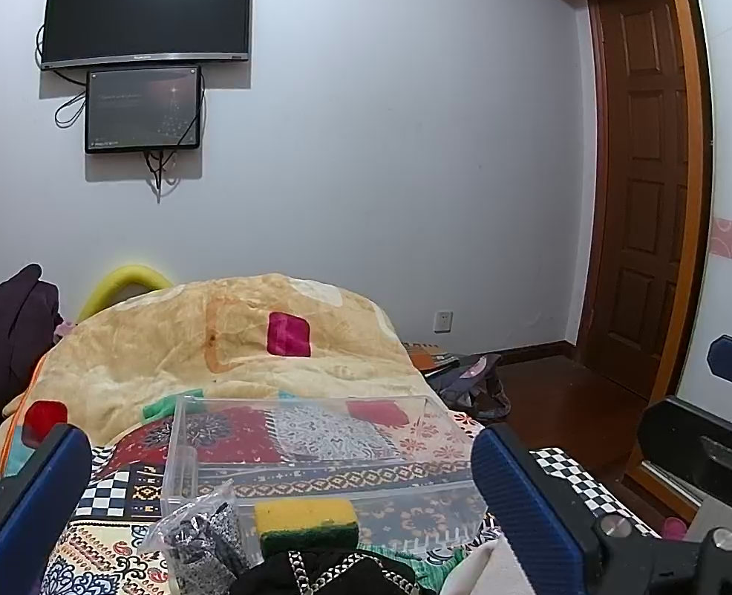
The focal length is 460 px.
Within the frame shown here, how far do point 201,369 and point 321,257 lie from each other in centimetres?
101.8

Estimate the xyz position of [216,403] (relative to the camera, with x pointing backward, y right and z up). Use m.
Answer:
(-0.407, -0.139, -0.101)

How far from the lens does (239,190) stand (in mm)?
1525

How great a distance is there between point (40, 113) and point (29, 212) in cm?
35.8

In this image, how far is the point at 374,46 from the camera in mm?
1568

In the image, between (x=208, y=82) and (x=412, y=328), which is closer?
(x=208, y=82)

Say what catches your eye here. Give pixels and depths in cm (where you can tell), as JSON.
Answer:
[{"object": "wooden door", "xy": [646, 175], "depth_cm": 174.3}, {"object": "yellow-green sponge", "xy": [306, 522], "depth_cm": 25.5}, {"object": "empty clear plastic bin", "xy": [319, 450]}, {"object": "beige blanket", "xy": [237, 339], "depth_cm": 78.8}, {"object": "plastic bag", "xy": [200, 550], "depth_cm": 22.3}]

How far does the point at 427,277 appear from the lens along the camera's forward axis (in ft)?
6.278

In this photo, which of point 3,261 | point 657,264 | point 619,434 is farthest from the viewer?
point 657,264

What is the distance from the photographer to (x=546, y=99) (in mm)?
1931

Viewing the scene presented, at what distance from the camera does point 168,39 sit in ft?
4.002

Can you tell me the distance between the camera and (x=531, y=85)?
1878 millimetres

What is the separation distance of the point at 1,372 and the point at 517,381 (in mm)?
1970

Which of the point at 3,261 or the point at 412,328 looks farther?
the point at 412,328

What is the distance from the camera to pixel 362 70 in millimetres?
1575

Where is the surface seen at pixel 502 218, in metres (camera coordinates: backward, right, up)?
(-1.986, 0.628, 0.349)

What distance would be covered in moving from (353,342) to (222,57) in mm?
1068

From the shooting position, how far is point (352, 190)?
168.4 centimetres
